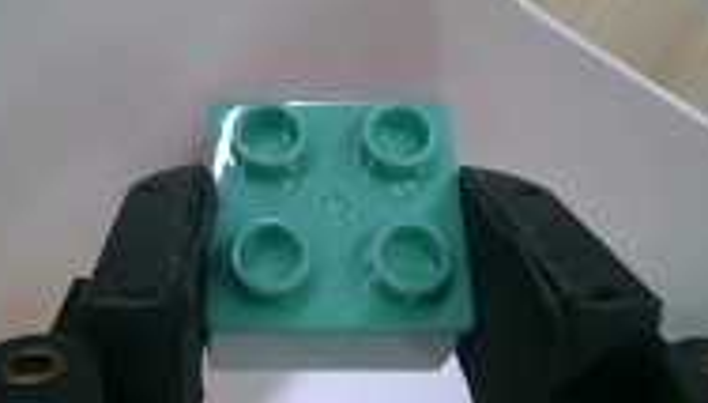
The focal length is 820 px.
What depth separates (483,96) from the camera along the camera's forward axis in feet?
0.763

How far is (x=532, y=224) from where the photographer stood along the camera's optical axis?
0.082 metres

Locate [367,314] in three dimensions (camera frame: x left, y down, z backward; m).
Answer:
(-0.001, 0.012, -0.087)

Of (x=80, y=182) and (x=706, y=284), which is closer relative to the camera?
(x=80, y=182)

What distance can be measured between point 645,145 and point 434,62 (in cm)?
5.9

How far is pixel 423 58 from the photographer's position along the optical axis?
0.234m

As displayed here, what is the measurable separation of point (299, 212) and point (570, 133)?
5.91 inches

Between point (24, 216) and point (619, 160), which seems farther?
point (619, 160)

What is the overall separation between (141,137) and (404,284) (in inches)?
4.86

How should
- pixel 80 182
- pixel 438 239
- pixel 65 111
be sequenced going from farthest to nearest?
1. pixel 80 182
2. pixel 65 111
3. pixel 438 239

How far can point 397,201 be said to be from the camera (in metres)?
0.092

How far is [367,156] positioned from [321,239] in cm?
1.0

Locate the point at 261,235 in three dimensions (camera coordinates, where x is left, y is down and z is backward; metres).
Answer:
(0.010, 0.004, -0.086)

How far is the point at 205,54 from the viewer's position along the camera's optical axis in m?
0.192

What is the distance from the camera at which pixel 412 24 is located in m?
0.225

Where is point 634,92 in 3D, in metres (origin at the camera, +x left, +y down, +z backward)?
(-0.066, -0.026, -0.204)

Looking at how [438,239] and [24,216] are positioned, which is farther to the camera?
[24,216]

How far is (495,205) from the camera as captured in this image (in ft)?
0.281

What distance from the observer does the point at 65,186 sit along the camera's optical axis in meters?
0.174

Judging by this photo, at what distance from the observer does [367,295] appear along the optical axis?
0.088 m

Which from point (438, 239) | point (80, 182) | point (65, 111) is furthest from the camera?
point (80, 182)
